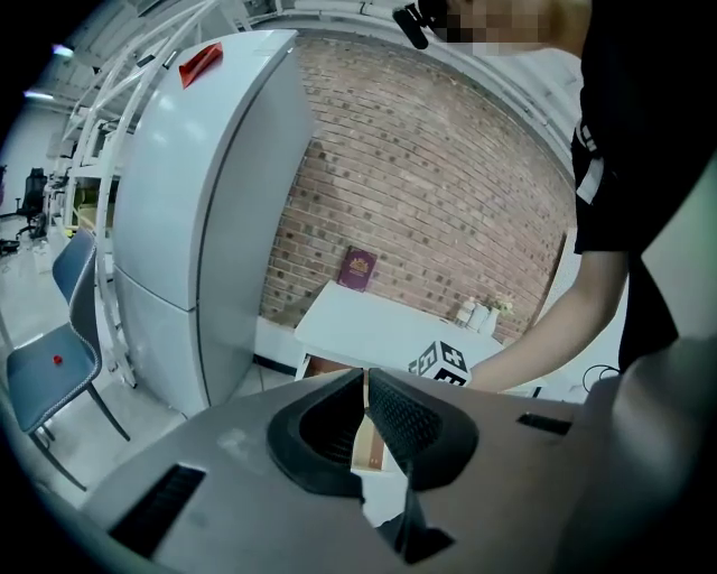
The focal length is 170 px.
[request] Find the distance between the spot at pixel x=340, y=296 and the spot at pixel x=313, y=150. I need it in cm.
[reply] 79.5 centimeters.
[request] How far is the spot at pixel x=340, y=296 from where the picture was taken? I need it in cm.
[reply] 75.7 centimeters.
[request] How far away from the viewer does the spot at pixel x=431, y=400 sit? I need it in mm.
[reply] 58 millimeters.
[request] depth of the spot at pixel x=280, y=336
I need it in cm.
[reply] 100.5 centimeters.
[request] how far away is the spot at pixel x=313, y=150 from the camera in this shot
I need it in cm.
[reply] 75.7 centimeters.
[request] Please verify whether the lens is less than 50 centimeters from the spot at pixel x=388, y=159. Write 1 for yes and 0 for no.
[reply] 0
